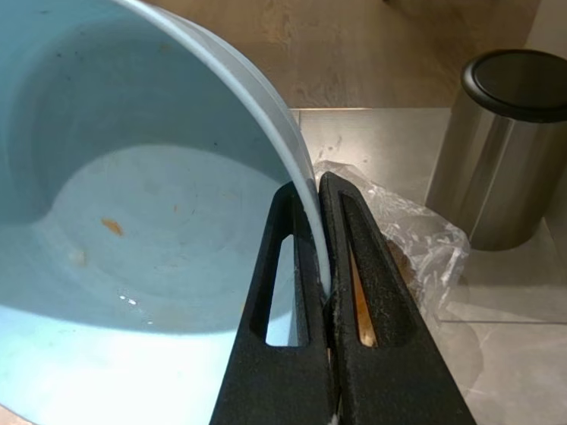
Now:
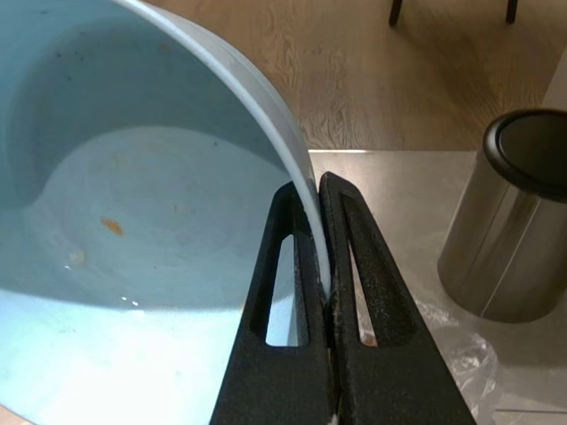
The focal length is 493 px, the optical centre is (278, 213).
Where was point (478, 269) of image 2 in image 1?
[460, 198]
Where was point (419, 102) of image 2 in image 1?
[410, 67]
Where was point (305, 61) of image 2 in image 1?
[303, 33]
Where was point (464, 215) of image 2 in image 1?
[447, 149]
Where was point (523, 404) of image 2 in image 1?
[501, 316]
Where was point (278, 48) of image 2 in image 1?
[278, 21]
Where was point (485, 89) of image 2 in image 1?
[472, 54]
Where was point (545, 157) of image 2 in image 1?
[516, 87]
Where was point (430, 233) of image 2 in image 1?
[419, 177]
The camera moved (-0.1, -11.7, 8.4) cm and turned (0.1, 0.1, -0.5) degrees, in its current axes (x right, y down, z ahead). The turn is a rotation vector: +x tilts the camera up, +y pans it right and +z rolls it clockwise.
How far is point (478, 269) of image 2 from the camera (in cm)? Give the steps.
Same point in image 1: (460, 198)
Lens distortion: small
With the camera's turn undone = (460, 198) rotated by (-0.1, -0.1, 0.5) degrees = (459, 200)
Parallax in y = 200 - 269 = -69 px
Pixels from centre = 200 - 213 = -13 px
Depth = (focal length * move down - pixels from centre * move ahead) / parallax = (493 * (-11.7) - (-13) * 8.4) / (-69) = (-5768.1 - (-109.2)) / (-69) = -5658.9 / (-69) = 82.0 cm
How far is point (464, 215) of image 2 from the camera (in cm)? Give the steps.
Same point in image 1: (447, 149)
Lens distortion: small
With the camera's turn undone = (447, 149) rotated by (-0.1, -0.1, 0.5) degrees = (447, 151)
Parallax in y = 151 - 215 = -64 px
Pixels from centre = 151 - 213 = -62 px
Depth = (focal length * move down - pixels from centre * move ahead) / parallax = (493 * (-11.7) - (-62) * 8.4) / (-64) = (-5768.1 - (-520.8)) / (-64) = -5247.3 / (-64) = 82.0 cm
